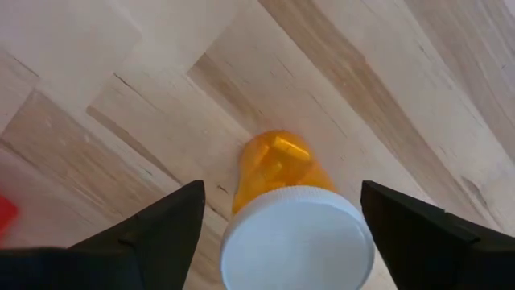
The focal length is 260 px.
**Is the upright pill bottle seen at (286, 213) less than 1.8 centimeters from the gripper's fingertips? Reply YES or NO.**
NO

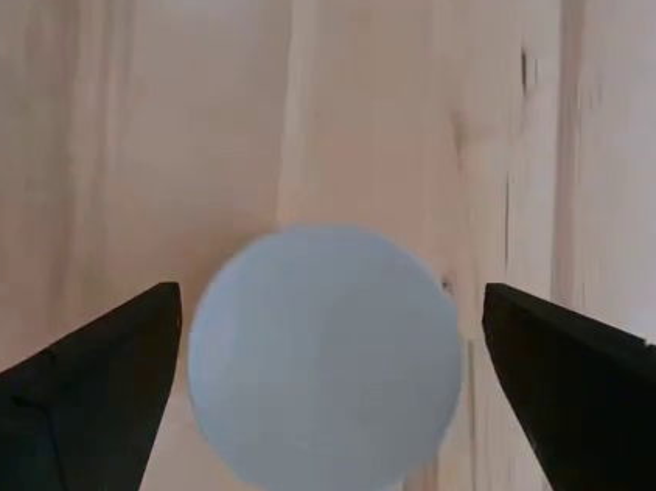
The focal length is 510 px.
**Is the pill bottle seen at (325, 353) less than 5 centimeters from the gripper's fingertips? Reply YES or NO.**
YES

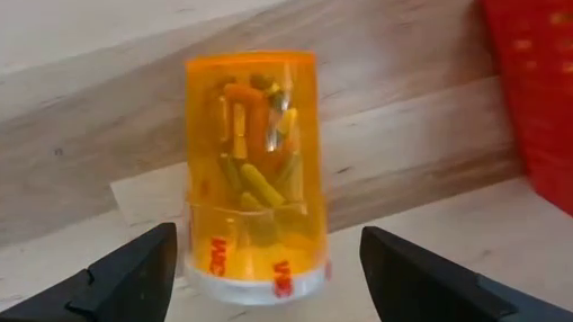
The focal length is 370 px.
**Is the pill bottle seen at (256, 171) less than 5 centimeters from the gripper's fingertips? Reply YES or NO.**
YES

